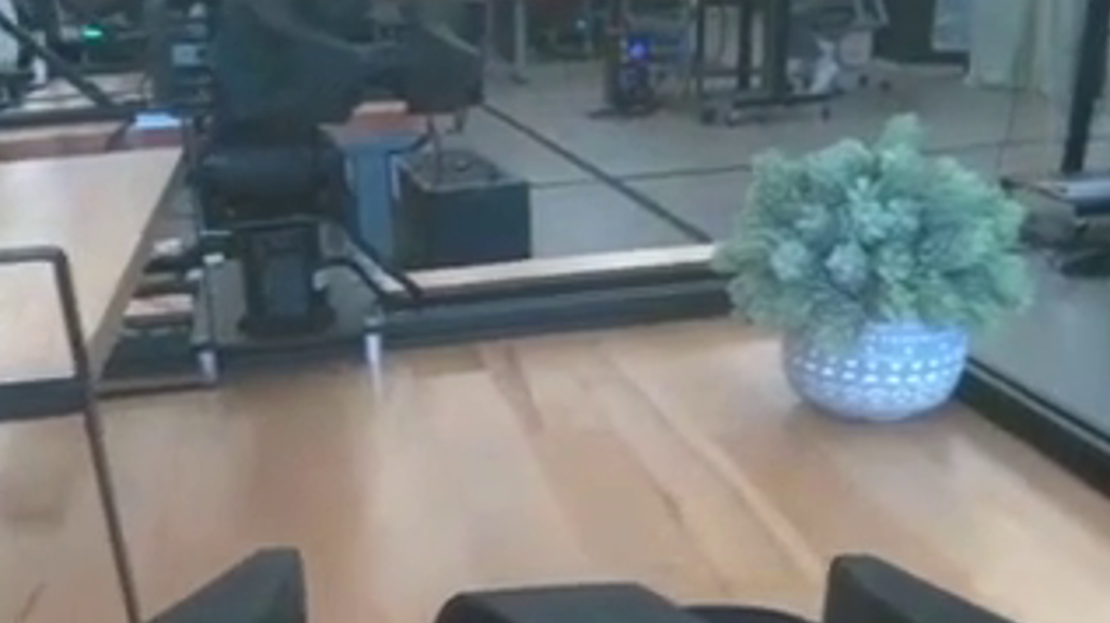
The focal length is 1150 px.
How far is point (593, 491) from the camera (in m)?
0.553
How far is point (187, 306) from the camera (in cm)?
82.9
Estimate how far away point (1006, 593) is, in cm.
44.6
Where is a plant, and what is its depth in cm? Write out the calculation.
Location: (873, 239)
Edge pixels: (724, 246), (1020, 213)
Size in pixels = √((1020 - 724)² + (246 - 213)²) = 298 px
Physical size ≈ 14.4 cm
Distance = focal length × physical size / size in pixels = 1150 × 14.4 / 298 = 55.6 cm
